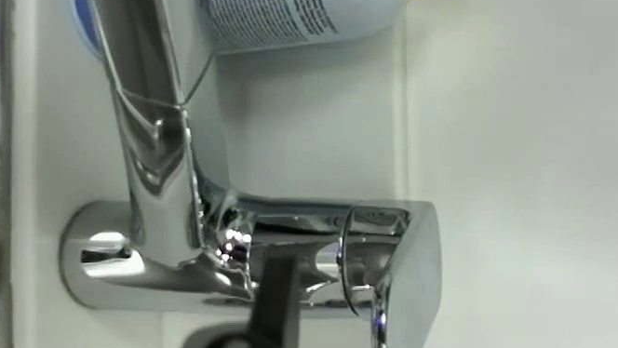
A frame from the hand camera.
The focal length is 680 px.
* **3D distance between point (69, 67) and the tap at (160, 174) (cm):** 12.4
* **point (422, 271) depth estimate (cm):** 28.5
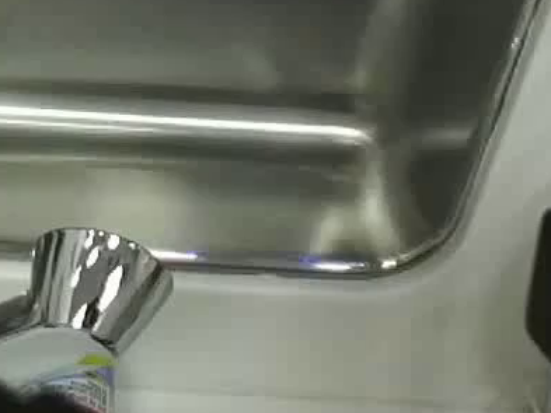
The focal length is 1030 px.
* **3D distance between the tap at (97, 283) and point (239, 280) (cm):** 25.4
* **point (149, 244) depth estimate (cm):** 64.9
